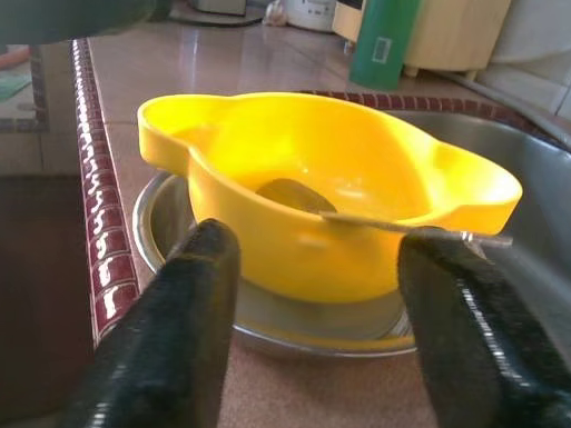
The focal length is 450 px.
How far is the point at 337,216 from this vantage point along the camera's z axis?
0.451 ft

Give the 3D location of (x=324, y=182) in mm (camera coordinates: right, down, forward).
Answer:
(21, -17, 235)

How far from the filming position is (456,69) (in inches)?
24.27

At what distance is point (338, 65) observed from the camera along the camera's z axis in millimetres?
624

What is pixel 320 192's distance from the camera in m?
0.233

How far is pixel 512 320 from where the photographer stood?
63mm

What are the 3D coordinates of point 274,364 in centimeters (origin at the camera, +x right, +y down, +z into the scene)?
(-0.4, 5.8, 17.2)

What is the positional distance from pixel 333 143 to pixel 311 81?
320 millimetres

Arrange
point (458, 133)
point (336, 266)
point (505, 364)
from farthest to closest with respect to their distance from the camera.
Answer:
1. point (458, 133)
2. point (336, 266)
3. point (505, 364)

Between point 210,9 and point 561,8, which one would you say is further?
point 210,9

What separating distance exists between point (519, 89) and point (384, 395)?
0.604 metres

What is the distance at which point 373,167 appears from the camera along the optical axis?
0.226m

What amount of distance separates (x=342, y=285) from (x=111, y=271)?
102 millimetres

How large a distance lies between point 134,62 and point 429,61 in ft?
1.214

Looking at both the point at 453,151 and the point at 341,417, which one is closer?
the point at 341,417

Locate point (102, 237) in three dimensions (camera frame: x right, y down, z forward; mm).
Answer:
(-86, 11, 211)

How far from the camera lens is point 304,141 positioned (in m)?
0.233

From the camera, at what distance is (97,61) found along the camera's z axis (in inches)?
18.49

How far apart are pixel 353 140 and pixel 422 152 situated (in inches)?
1.40

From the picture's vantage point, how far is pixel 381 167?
22.4 centimetres

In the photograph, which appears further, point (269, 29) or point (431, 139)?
point (269, 29)

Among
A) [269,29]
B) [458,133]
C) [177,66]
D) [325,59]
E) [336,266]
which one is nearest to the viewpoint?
[336,266]

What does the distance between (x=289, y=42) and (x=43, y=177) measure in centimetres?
41.7
